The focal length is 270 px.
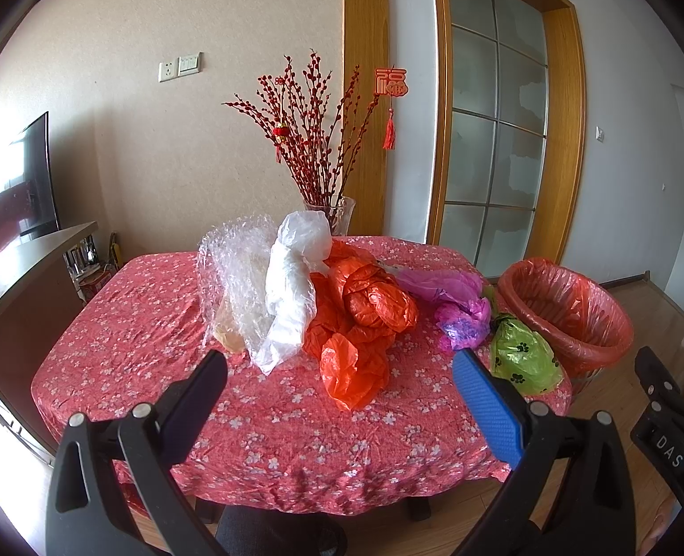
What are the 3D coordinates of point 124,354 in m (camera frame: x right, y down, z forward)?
(-0.263, 0.093, 0.242)

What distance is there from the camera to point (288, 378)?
248 mm

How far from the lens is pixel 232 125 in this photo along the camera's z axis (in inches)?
31.10

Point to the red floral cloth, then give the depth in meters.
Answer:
[121,343], 0.257 meters

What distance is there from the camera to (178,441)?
61 millimetres

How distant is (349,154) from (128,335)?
85.6 centimetres

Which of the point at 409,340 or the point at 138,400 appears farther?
the point at 409,340

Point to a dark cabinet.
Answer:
[28,289]

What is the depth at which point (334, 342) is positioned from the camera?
25.0 cm

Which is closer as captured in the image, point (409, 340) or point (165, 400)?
point (165, 400)

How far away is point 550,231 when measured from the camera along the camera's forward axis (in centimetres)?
132.3

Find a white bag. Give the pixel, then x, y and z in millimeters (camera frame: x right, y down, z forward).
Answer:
(294, 280), at (-47, 3, 272)

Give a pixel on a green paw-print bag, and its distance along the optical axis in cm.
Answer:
(521, 356), 25.0 cm

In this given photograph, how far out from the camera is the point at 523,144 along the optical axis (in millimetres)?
1230

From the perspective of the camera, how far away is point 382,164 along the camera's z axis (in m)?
0.915

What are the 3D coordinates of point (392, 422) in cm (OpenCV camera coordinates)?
(4.3, 12.4, 20.8)

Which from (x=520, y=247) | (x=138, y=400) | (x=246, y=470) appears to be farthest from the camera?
(x=520, y=247)

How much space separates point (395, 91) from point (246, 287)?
0.462 m

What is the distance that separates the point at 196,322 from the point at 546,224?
1.855m

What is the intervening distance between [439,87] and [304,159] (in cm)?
64.7

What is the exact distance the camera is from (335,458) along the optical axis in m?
0.178
